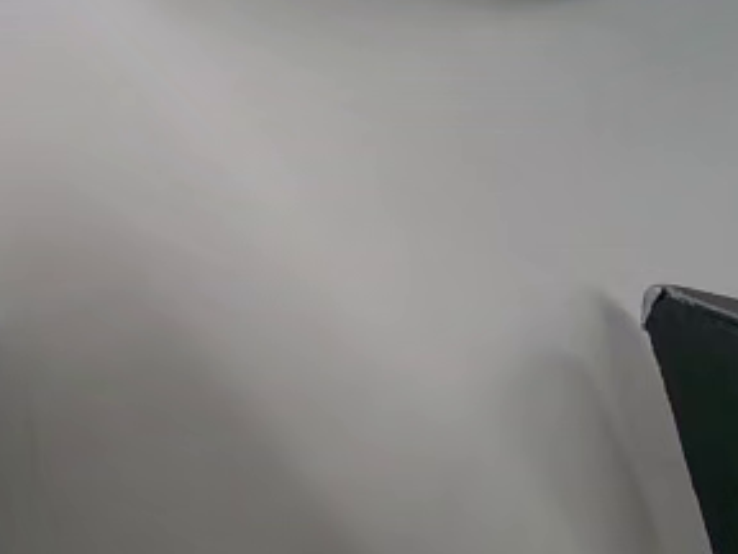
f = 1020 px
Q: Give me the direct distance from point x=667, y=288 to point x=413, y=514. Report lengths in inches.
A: Approximately 1.3 inches.
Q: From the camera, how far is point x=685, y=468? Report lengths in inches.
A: Approximately 4.1 inches.
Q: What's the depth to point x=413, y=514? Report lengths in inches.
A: Approximately 3.9 inches.
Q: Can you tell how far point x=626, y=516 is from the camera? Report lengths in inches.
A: Approximately 4.0 inches.
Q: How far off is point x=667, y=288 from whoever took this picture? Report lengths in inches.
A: Approximately 4.1 inches.
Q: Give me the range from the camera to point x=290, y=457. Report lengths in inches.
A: Approximately 3.9 inches.
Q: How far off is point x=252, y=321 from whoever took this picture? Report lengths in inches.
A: Approximately 4.2 inches.
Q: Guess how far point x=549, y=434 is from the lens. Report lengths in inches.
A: Approximately 4.1 inches.
